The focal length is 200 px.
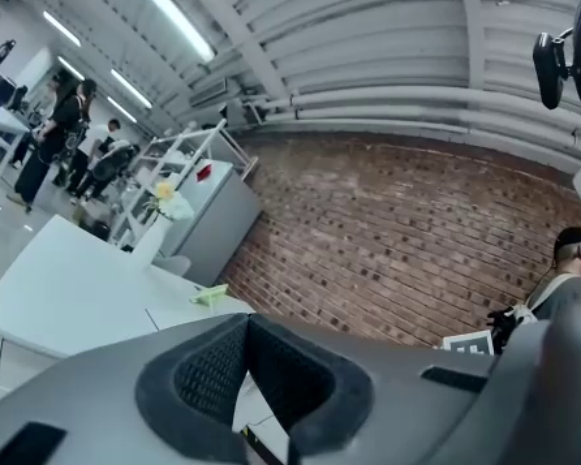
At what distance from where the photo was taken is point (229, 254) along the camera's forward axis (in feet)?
5.396

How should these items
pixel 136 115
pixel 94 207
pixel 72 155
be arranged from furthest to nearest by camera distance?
pixel 136 115
pixel 94 207
pixel 72 155

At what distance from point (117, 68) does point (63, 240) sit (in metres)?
5.252

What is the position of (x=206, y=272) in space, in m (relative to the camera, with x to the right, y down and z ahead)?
(-0.679, 0.345, 1.509)

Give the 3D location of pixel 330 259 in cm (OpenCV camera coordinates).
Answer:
(27.8, 19.1, 139.5)

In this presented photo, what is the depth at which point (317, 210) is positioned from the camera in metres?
1.618

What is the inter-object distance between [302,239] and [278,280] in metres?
0.371

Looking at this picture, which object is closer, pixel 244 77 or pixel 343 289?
pixel 343 289

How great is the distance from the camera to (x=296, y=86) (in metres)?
2.011

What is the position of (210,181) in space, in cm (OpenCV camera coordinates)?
(-59.2, -38.3, 135.6)

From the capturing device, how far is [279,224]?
5.615 ft

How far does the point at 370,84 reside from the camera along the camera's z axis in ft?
5.259

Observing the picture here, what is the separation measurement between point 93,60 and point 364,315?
6.871 meters

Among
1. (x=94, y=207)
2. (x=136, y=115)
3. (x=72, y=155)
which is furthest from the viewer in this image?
(x=136, y=115)

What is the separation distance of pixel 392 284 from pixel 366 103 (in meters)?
1.524

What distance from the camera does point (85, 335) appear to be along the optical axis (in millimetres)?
224

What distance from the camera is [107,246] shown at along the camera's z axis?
1.870 ft

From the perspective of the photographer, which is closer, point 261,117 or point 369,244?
point 369,244

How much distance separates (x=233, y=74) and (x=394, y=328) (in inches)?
126.03

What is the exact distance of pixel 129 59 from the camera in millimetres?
2155

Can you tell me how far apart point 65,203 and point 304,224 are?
12.594ft

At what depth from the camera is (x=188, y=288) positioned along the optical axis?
0.846 m

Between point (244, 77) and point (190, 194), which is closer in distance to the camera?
point (190, 194)
